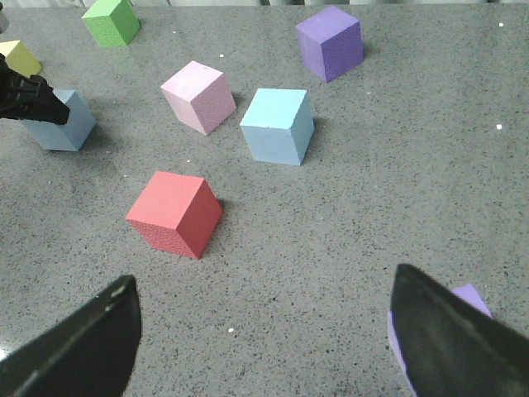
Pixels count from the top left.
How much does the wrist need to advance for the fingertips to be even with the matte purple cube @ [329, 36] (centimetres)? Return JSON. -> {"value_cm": 43.6}
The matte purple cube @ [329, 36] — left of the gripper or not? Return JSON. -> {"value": false}
